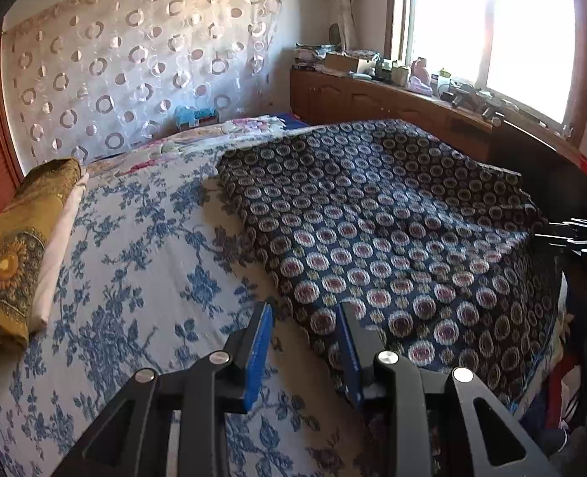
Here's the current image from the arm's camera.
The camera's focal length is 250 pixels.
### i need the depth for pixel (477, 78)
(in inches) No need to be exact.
40 in

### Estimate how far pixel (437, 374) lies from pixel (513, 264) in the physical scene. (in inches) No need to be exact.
6 in

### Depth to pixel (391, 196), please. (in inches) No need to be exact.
9 in

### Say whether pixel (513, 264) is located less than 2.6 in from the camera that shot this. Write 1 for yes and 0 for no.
0

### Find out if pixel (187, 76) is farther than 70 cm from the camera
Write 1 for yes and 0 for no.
1

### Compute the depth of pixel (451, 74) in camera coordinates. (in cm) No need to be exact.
108 cm

